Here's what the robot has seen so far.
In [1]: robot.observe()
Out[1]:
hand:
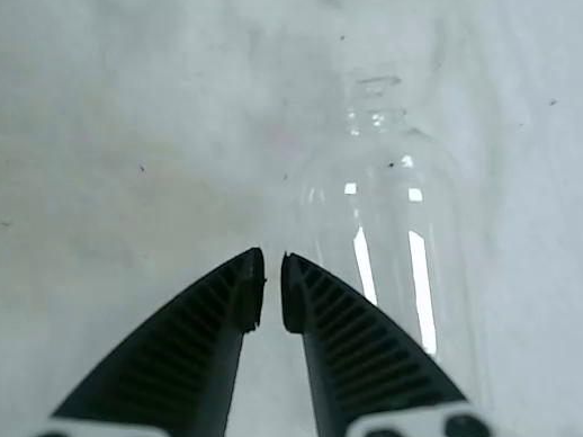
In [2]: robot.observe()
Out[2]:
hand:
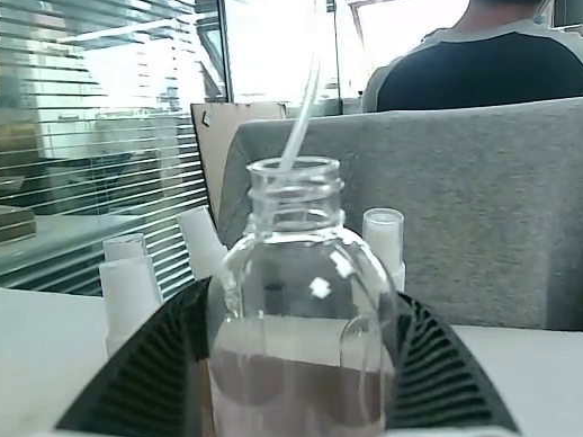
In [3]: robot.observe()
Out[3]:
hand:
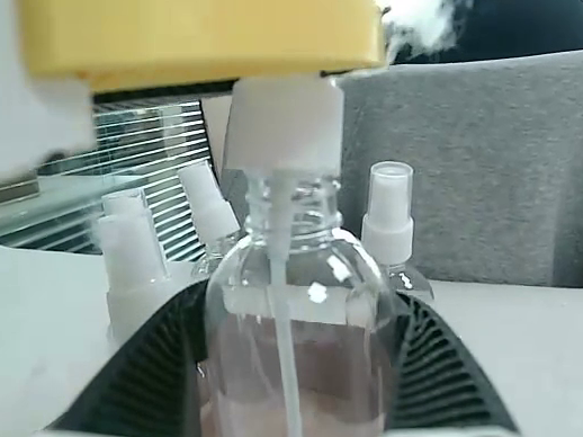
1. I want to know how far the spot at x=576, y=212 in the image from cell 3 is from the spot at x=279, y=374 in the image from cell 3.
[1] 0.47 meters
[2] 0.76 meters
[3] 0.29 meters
1
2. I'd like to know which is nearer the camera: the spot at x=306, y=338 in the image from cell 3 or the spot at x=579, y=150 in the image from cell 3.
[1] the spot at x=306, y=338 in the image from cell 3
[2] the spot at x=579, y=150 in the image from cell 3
1
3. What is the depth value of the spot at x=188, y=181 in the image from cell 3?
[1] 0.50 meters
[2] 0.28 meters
2
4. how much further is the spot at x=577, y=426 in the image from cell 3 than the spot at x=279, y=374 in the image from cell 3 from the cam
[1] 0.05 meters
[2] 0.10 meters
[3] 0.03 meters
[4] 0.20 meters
4
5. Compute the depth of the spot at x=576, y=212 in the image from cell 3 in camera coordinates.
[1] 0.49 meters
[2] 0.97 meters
1
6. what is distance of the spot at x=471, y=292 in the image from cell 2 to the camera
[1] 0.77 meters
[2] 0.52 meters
2
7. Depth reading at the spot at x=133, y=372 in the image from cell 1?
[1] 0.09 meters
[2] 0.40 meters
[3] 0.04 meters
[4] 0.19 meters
1
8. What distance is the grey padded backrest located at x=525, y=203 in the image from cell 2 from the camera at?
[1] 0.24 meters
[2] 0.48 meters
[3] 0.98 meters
2
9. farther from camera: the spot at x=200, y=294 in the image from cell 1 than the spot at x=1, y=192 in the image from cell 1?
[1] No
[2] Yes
1
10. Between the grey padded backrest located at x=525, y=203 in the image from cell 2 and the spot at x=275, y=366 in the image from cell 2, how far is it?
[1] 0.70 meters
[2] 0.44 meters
2
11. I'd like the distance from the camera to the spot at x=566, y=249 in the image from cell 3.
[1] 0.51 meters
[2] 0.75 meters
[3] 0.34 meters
1
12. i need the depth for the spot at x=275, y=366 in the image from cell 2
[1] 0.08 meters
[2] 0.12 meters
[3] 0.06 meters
2
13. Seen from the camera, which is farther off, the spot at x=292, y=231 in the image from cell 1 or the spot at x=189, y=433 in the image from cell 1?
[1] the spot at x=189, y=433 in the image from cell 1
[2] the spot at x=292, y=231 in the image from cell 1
2
